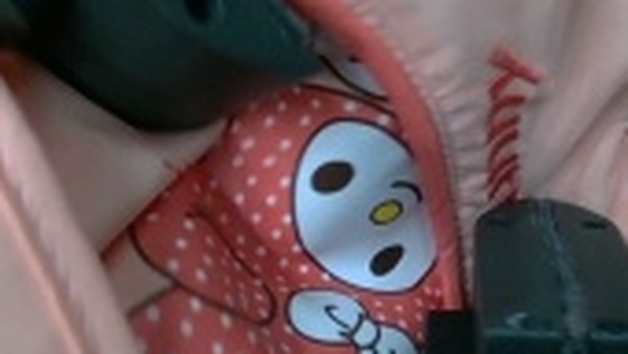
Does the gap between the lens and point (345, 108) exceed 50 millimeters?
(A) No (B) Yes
B
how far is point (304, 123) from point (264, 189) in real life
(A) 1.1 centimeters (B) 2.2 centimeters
A
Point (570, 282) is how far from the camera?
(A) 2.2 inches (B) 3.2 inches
B
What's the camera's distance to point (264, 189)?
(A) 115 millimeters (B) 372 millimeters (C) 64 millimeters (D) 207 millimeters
A
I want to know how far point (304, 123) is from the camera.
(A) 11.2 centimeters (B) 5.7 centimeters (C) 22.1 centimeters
A
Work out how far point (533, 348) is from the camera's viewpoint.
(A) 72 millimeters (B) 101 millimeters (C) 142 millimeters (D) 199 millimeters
A
